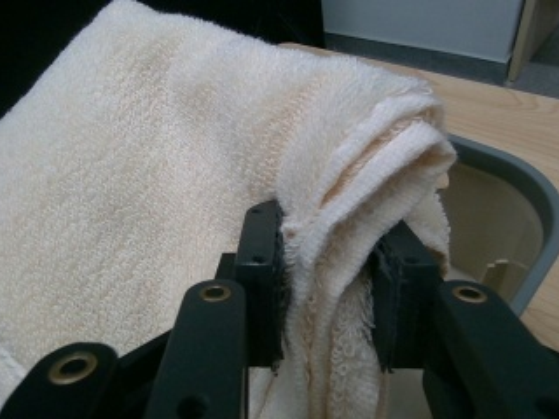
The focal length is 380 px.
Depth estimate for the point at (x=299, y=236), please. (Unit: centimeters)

Close to 7.9 centimeters.

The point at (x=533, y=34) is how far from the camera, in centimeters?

I'd say 116.7 centimeters.

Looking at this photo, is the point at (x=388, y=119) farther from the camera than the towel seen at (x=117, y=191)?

No

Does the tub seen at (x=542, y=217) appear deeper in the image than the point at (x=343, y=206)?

Yes

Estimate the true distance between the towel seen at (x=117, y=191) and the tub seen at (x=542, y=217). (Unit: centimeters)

The distance is about 15.1 centimeters.

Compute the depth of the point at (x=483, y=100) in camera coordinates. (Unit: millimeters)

Around 318 millimeters.

